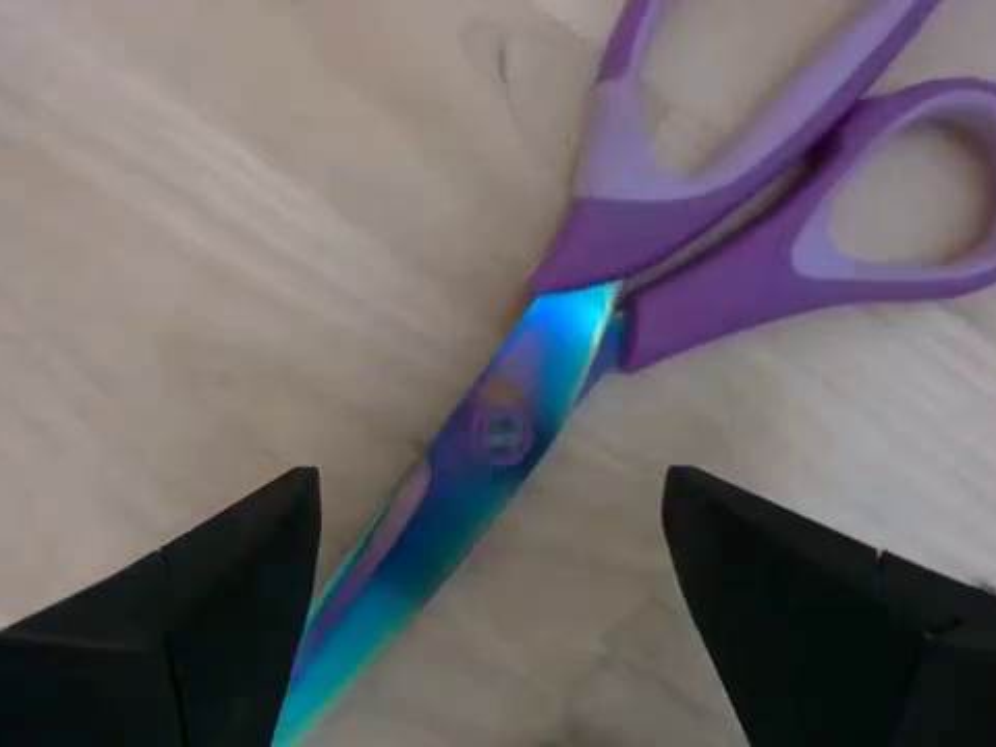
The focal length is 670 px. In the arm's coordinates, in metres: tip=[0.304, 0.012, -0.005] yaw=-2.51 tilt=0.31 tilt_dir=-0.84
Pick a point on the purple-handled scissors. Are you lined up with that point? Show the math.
Purple-handled scissors: at (752, 272)
Going straight down, the gripper lands at: (491, 490)
Offset right in the image ≈ 0.042 m
Offset up in the image ≈ 0.035 m
Image right, in the arm's axes = (cos(yaw), sin(yaw)) = (cos(-2.51), sin(-2.51)) = (-0.807, -0.590)
Image up, in the arm's axes = (-sin(yaw), cos(yaw)) = (0.590, -0.807)
Move = offset right × image right + offset up × image up = 0.042 × (-0.807, -0.590) + 0.035 × (0.590, -0.807) = (-0.013, -0.053) m
Target = tip + move = (0.304, 0.012) + (-0.013, -0.053) = (0.291, -0.041) m
Length of the move = √((-0.013)² + (-0.053)²) = 0.055 m
Lined up (within 0.02 m)? 0.055 ≥ 0.02, so no
